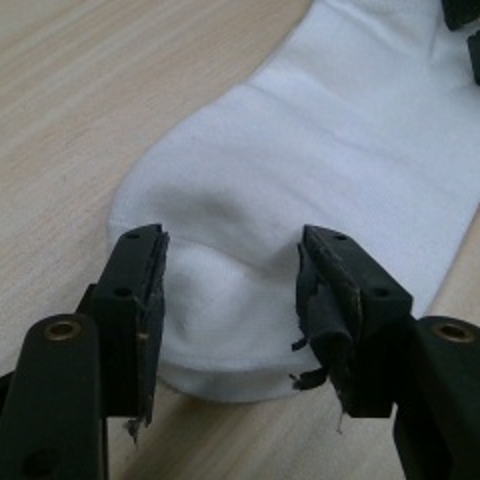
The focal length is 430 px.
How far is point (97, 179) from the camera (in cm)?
12.8
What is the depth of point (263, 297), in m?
0.098
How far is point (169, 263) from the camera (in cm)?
10.0
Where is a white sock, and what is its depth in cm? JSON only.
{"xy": [331, 171], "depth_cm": 12.3}
